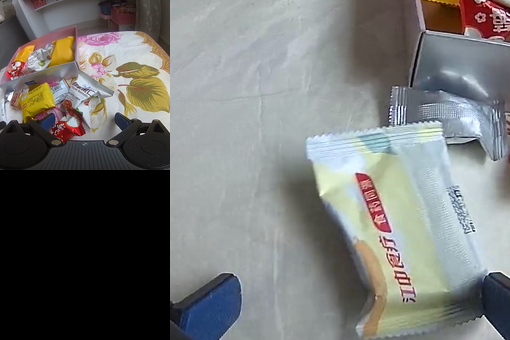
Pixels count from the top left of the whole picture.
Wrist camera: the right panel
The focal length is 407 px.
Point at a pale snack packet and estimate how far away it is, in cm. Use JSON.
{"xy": [400, 226], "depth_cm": 15.2}
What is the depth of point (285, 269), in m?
0.159
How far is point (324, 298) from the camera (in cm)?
15.3
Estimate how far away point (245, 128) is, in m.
0.194
